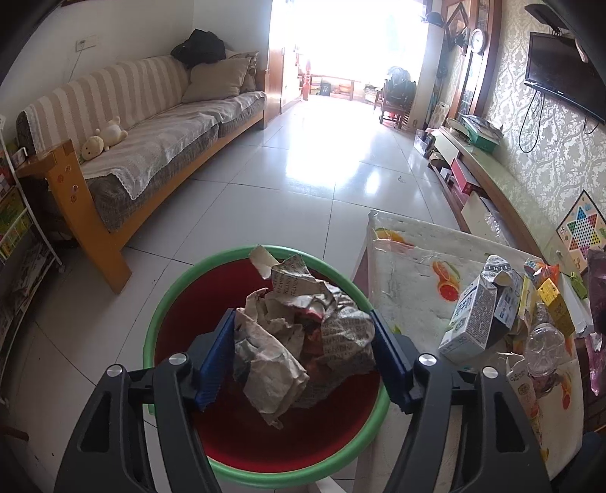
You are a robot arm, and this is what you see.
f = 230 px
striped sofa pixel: x=152, y=125
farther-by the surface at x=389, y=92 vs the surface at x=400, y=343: 216.1 cm.
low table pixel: x=411, y=239
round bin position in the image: x=171, y=300
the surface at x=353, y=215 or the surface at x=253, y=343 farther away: The surface at x=353, y=215.
